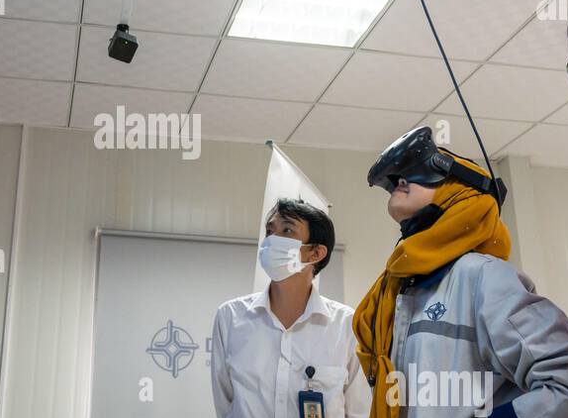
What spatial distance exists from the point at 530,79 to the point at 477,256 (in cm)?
298

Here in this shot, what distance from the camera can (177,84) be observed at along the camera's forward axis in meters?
4.30

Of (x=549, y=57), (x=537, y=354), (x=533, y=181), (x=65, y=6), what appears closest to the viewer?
(x=537, y=354)

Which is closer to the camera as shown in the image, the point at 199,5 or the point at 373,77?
the point at 199,5

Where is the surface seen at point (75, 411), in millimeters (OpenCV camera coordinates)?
(-1143, 1114, 4314)

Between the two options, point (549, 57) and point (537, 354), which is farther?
point (549, 57)

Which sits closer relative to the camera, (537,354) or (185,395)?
(537,354)

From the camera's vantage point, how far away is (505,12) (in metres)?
3.82

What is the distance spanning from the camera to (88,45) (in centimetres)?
387

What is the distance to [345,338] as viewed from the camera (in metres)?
2.97

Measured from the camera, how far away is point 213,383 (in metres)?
2.86

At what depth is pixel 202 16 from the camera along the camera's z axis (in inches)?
146

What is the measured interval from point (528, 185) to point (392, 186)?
3.65 meters

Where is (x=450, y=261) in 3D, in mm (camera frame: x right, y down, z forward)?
(331, 104, 1721)

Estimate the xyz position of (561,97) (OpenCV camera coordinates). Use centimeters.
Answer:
(147, -61, 462)

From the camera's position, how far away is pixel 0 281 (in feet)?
14.4

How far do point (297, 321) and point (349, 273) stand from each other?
2.15m

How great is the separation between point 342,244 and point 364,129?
28.2 inches

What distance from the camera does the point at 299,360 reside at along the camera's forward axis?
112 inches

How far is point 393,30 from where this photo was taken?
3938 millimetres

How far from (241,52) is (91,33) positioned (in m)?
0.77

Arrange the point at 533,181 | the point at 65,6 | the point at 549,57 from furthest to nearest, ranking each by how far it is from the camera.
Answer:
the point at 533,181
the point at 549,57
the point at 65,6

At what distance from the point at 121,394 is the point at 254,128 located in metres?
1.76
